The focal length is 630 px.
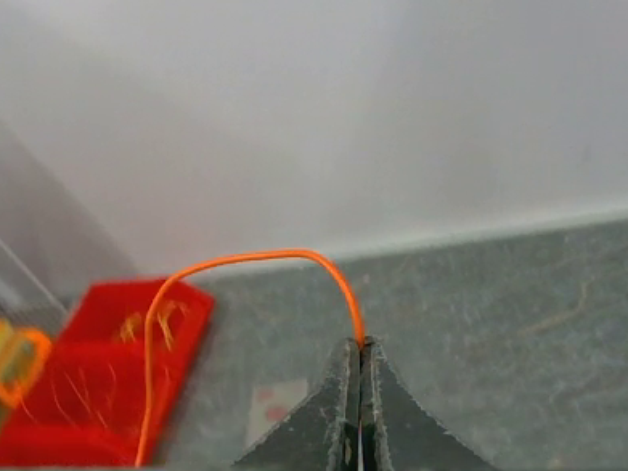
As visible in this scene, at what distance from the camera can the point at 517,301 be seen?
0.74 metres

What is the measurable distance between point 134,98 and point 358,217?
1.081 feet

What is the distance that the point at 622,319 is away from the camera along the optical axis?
670 millimetres

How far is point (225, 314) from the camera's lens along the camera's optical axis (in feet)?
2.94

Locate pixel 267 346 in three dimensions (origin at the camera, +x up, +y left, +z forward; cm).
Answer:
(-14.5, 6.0, 82.0)

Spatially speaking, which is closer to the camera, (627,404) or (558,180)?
(627,404)

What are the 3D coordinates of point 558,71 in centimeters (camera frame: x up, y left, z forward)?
(18.6, -27.7, 70.4)

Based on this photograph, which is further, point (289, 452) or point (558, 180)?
point (558, 180)

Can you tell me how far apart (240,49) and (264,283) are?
330 millimetres

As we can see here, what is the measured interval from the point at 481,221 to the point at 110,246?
56.4cm

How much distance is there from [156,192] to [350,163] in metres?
0.28

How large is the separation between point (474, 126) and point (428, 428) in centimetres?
71.7

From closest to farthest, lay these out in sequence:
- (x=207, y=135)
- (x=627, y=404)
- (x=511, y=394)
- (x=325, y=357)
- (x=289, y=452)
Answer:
(x=289, y=452) < (x=627, y=404) < (x=511, y=394) < (x=325, y=357) < (x=207, y=135)

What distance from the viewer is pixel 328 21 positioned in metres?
0.71

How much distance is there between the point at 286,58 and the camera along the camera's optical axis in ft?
2.45

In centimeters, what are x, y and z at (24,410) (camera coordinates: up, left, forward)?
(-21.2, 34.8, 77.3)

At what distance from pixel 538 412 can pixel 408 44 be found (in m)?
0.42

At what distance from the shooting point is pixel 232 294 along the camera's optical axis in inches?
36.22

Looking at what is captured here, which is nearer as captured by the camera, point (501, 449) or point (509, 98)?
point (501, 449)

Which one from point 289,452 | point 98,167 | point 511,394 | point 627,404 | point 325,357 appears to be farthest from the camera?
point 98,167

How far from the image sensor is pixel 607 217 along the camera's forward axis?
790 millimetres

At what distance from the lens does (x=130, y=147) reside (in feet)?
2.84

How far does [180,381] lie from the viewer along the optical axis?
0.80 m
